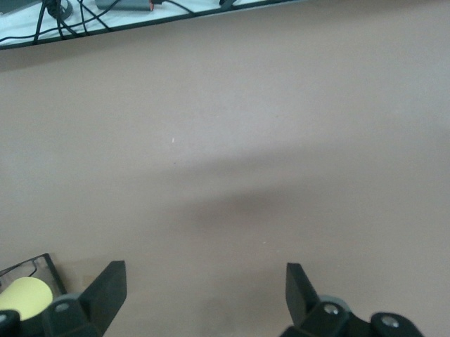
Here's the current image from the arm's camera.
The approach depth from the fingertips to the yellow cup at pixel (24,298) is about 24.9 centimeters.
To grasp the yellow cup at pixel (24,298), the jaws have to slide left.
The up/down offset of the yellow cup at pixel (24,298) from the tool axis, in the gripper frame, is 17.4 centimeters down.
